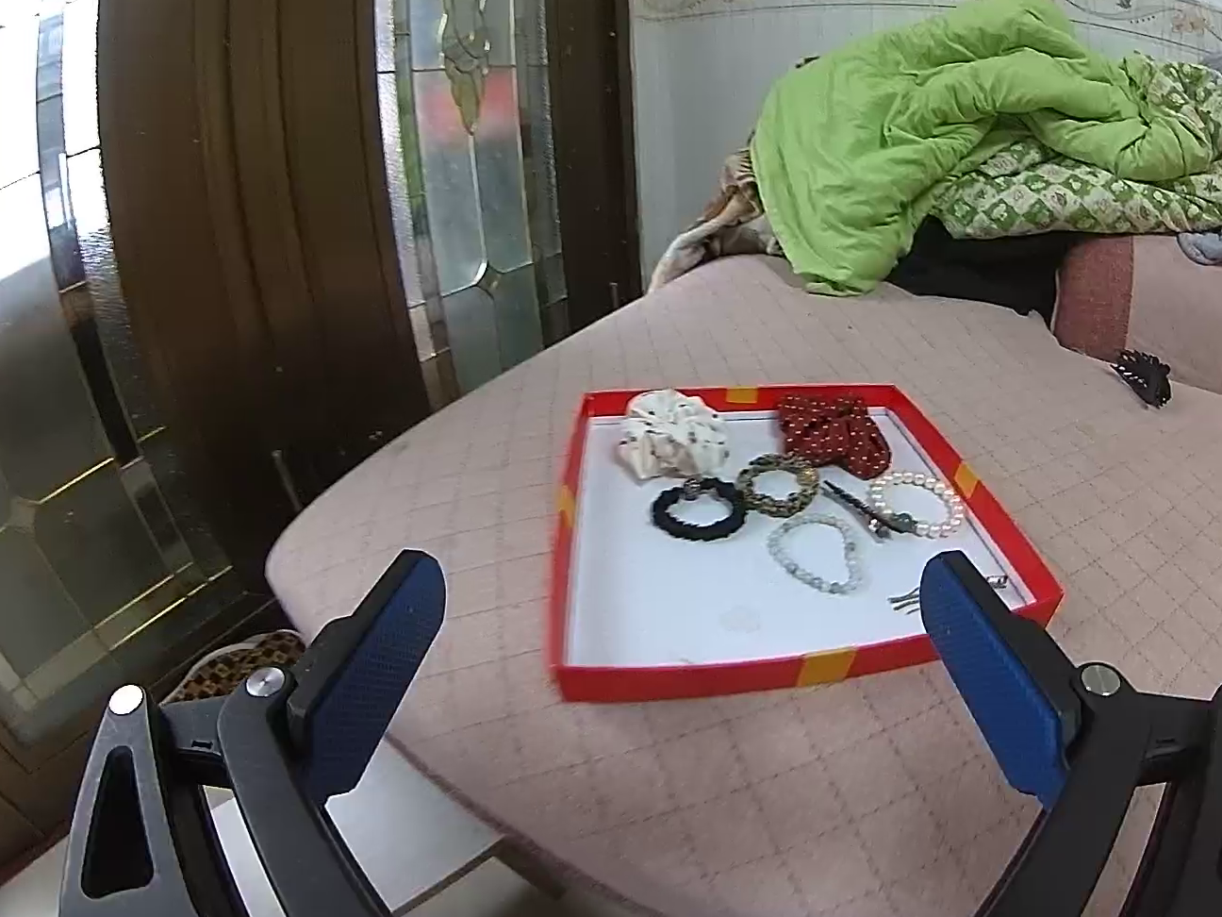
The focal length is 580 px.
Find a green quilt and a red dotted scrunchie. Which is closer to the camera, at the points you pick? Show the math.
Green quilt: at (953, 135), depth ≈ 71.8 cm
Red dotted scrunchie: at (831, 424), depth ≈ 40.7 cm
Depths: 40.7 < 71.8
Closer: red dotted scrunchie
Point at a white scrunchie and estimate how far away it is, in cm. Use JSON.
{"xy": [675, 434], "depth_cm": 37.2}
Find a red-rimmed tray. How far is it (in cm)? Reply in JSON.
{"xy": [586, 475], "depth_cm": 40.5}
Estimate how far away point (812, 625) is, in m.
0.284
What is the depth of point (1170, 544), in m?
0.312
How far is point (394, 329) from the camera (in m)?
0.808
